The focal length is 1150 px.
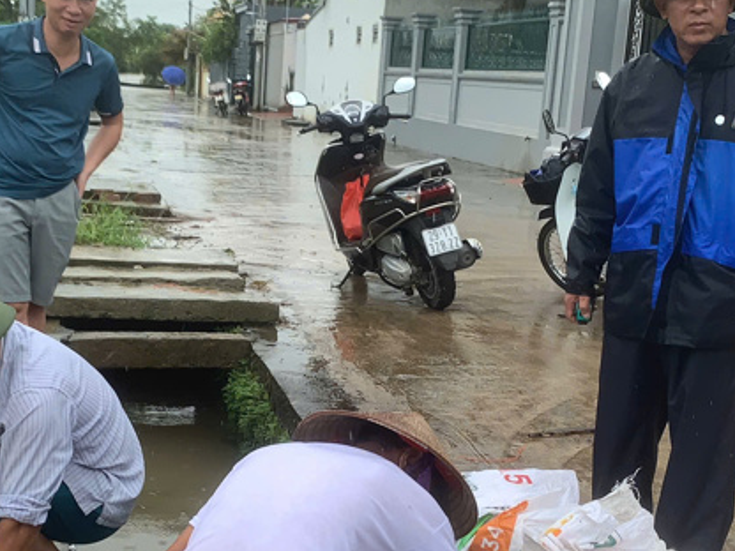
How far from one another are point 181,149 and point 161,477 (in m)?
14.3

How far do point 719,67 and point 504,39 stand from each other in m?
14.6

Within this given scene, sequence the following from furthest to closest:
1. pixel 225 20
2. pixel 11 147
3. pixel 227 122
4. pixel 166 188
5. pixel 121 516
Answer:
pixel 225 20 → pixel 227 122 → pixel 166 188 → pixel 11 147 → pixel 121 516

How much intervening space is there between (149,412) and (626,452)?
3.02 m

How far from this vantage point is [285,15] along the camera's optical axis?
4035 centimetres

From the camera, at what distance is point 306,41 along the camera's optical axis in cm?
3562

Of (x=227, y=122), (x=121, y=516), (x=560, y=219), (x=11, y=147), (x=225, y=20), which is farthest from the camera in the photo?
(x=225, y=20)

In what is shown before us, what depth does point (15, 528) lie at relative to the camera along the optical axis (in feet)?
8.41

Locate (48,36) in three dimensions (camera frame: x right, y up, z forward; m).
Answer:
(-1.20, 0.90, 4.31)

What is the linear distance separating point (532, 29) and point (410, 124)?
5684 mm

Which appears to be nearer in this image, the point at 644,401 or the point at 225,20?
the point at 644,401

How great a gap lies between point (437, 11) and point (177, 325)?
2211 cm

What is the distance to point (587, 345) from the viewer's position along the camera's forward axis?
21.0ft

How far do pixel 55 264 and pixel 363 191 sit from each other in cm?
316

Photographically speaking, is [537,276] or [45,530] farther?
[537,276]

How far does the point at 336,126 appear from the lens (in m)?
7.59

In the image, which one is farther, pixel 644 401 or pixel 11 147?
pixel 11 147

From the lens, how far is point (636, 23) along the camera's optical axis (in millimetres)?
14498

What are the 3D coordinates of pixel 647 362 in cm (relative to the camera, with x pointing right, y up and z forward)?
(79, -25, 336)

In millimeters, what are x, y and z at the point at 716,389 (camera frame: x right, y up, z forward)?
(933, -309, 3174)

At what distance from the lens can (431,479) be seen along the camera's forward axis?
2.58 meters

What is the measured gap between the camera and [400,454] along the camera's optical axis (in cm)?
249

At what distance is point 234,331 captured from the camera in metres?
5.97
